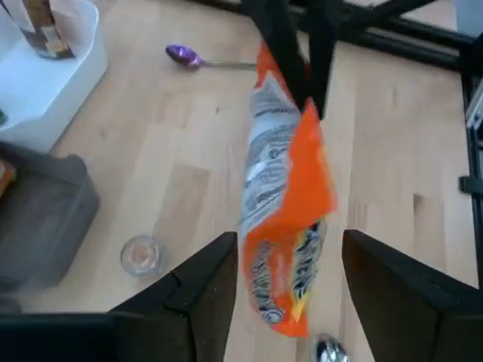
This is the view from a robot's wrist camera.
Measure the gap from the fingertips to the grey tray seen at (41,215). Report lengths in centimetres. Around 36.3cm, I'd say.
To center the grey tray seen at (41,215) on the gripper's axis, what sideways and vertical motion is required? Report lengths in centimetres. Shift 25.6cm left and 10.3cm down.
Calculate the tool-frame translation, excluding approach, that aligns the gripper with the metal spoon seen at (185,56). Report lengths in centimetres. Move 11.5cm left and 6.8cm up.
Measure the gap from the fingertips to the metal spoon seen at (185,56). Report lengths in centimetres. Around 42.0cm, I'd say.
